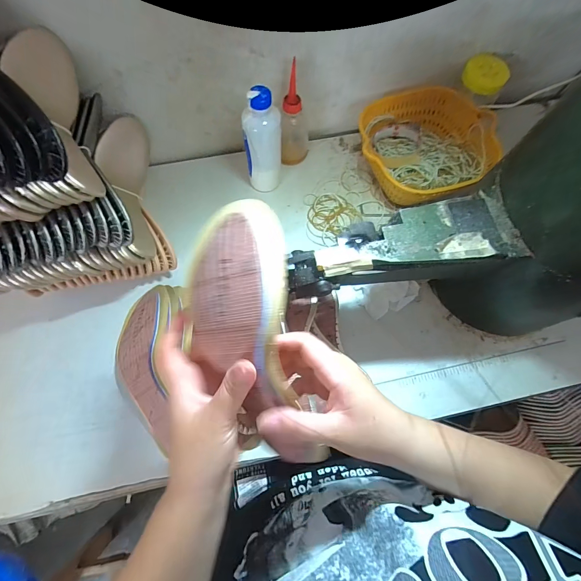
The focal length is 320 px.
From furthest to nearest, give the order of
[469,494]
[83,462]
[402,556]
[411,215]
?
[83,462], [411,215], [469,494], [402,556]

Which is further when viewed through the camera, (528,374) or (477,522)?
(528,374)

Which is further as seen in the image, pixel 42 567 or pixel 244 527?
pixel 42 567

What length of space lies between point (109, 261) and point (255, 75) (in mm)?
345

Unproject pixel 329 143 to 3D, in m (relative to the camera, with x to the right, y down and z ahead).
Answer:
(0.074, -0.279, 0.606)

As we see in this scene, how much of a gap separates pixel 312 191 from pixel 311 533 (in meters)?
0.488

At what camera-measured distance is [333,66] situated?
0.512 meters

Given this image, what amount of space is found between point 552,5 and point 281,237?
61.4 centimetres

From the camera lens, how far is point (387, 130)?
1.771ft

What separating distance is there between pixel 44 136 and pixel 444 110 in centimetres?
59.3

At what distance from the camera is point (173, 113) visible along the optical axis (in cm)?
51.4

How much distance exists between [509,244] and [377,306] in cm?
20.2

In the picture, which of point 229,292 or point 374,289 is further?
point 374,289

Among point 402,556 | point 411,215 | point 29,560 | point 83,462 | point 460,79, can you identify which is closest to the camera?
point 402,556

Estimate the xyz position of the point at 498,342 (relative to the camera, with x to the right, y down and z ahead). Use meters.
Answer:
(0.321, 0.081, 0.493)

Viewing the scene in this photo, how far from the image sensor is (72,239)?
0.352m

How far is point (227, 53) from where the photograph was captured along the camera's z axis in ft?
1.487

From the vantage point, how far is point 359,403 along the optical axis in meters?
0.257

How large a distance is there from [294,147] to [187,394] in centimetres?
47.8

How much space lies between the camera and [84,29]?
387 mm

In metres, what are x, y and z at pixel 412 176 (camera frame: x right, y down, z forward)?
(0.195, -0.182, 0.509)

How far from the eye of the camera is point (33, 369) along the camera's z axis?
18.68 inches

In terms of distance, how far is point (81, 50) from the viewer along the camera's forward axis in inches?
15.95
